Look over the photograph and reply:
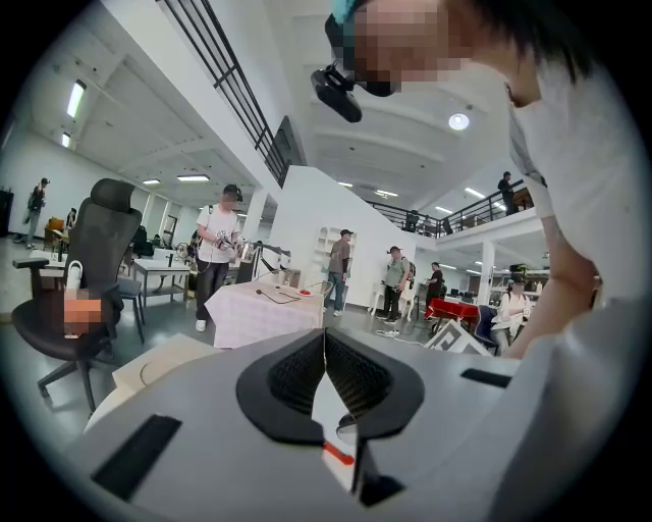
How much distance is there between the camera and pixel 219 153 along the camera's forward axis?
227.3cm

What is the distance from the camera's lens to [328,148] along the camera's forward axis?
570.8 centimetres

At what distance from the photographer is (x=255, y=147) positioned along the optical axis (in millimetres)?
2637

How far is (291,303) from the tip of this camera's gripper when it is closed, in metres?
0.830

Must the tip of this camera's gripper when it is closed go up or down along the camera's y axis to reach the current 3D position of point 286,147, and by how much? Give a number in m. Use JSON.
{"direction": "up", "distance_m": 4.513}

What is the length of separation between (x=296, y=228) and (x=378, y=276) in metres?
2.477

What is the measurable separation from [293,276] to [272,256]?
3.116ft

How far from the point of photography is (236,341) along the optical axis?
77.6cm

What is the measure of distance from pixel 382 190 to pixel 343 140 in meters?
3.661

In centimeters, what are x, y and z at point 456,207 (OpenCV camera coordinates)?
(736.4, -278.7, 672.2)

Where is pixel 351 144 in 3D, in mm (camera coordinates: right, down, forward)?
(1117, -4539, 5272)

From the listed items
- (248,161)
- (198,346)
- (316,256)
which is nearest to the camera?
(198,346)

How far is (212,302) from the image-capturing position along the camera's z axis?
2.621 ft

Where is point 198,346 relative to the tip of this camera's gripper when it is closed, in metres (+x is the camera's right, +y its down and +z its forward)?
(-0.262, 0.125, 0.122)

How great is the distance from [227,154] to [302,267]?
9.480 ft

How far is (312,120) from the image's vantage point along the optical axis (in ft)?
14.721

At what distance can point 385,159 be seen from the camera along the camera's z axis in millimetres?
5635

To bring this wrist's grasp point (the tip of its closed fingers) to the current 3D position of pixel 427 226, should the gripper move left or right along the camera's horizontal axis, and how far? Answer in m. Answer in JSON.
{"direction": "right", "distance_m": 4.348}

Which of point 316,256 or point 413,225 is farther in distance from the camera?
point 413,225

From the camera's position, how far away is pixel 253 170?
2.591 meters

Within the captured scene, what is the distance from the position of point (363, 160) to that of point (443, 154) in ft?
10.993

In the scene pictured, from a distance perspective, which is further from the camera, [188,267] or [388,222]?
[388,222]

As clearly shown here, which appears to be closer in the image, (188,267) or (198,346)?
(198,346)

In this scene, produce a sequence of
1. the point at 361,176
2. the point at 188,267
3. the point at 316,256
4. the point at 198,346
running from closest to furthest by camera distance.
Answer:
the point at 198,346, the point at 188,267, the point at 316,256, the point at 361,176

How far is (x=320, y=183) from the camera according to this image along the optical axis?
4.049m

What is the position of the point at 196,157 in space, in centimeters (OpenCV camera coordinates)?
(-273.6, -214.7, 235.8)

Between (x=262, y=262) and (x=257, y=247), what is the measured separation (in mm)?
277
